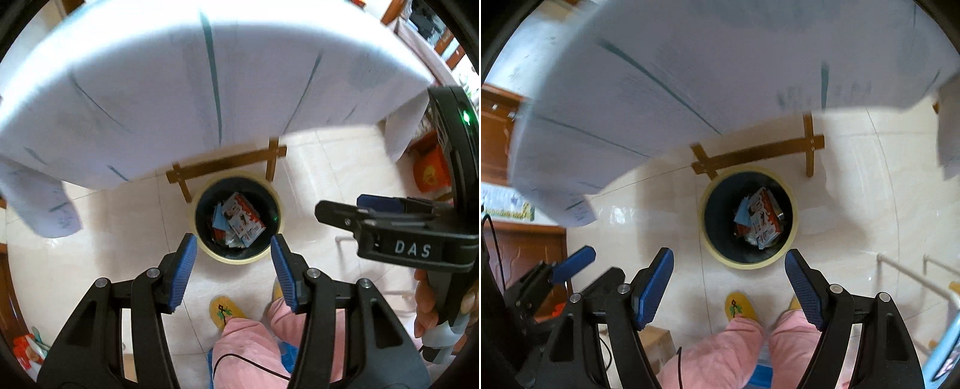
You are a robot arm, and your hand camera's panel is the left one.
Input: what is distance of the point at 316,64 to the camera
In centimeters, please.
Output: ~10.8 centimeters
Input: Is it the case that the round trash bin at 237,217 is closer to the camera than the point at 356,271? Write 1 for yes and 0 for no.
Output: 1
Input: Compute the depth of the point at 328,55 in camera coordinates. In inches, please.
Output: ~3.9 inches
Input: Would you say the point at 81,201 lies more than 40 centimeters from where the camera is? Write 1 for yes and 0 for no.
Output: 1
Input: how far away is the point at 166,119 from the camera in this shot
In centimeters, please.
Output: ~12.6 centimeters
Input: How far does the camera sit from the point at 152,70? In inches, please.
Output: ~3.4 inches
